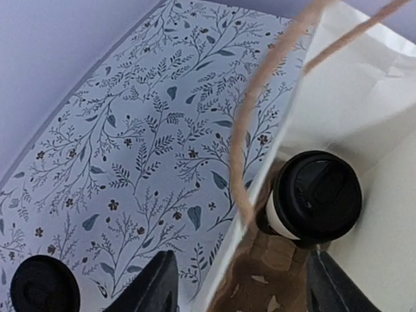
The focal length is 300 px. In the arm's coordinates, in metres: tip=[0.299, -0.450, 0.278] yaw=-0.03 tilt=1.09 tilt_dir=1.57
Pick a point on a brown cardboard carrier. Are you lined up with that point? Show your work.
Brown cardboard carrier: pixel (253, 301)
Where the gripper would land, going straight down: (253, 293)
Gap right in the image ≈ -0.001 m
Gap up in the image ≈ -0.010 m
Image right, in the arm's axes = (cos(yaw), sin(yaw)) = (cos(-0.03), sin(-0.03)) = (1.000, -0.030)
Image up, in the arm's axes = (-sin(yaw), cos(yaw)) = (0.030, 1.000)
Move = gap right × image right + gap up × image up = -0.001 × (1.000, -0.030) + (-0.010) × (0.030, 1.000) = (-0.001, -0.010) m
New position = tip + move = (0.299, -0.450) + (-0.001, -0.010) = (0.298, -0.460) m
Distance to move = √((-0.001)² + (-0.010)²) = 0.010 m
Lined up (within 0.02 m)? 0.010 < 0.02, so yes
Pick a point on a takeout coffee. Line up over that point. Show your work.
Takeout coffee: pixel (314, 198)
Where the gripper would land, going straight down: (253, 293)
Gap right in the image ≈ 0.055 m
Gap up in the image ≈ 0.074 m
Image right, in the arm's axes = (cos(yaw), sin(yaw)) = (cos(-0.03), sin(-0.03)) = (1.000, -0.030)
Image up, in the arm's axes = (-sin(yaw), cos(yaw)) = (0.030, 1.000)
Move = gap right × image right + gap up × image up = 0.055 × (1.000, -0.030) + 0.074 × (0.030, 1.000) = (0.057, 0.072) m
New position = tip + move = (0.299, -0.450) + (0.057, 0.072) = (0.356, -0.378) m
Distance to move = √(0.057² + 0.072²) = 0.092 m
Lined up to begin with (within 0.02 m)? 0.092 ≥ 0.02, so no
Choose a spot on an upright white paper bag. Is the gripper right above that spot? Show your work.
Upright white paper bag: pixel (399, 137)
Where the gripper would land, going straight down: (253, 293)
Gap right in the image ≈ 0.131 m
Gap up in the image ≈ 0.108 m
Image right, in the arm's axes = (cos(yaw), sin(yaw)) = (cos(-0.03), sin(-0.03)) = (1.000, -0.030)
Image up, in the arm's axes = (-sin(yaw), cos(yaw)) = (0.030, 1.000)
Move = gap right × image right + gap up × image up = 0.131 × (1.000, -0.030) + 0.108 × (0.030, 1.000) = (0.134, 0.104) m
New position = tip + move = (0.299, -0.450) + (0.134, 0.104) = (0.433, -0.346) m
Distance to move = √(0.134² + 0.104²) = 0.170 m
Lined up (within 0.02 m)? 0.170 ≥ 0.02, so no
